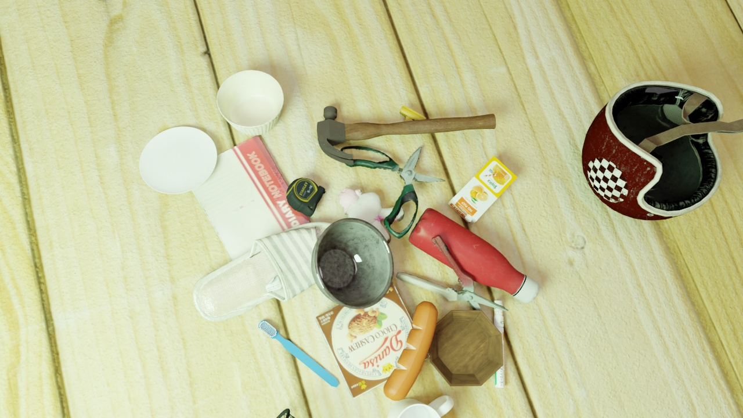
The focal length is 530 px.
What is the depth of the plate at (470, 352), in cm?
90.5
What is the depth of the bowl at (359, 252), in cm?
86.6
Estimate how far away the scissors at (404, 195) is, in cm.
95.0
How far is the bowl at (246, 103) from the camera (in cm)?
95.5
